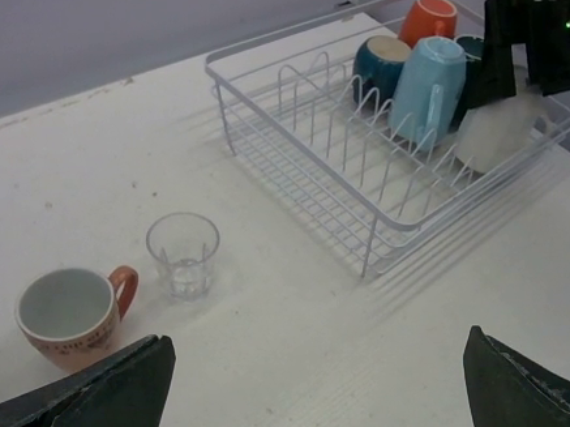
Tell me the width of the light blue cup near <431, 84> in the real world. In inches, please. 3.0 inches
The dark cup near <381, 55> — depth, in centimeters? 65.8 centimeters
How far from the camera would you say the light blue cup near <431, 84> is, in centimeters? 59.6 centimeters
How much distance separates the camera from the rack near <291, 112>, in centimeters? 69.1 centimeters
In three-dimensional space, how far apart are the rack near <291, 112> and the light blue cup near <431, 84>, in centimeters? 19.8 centimeters
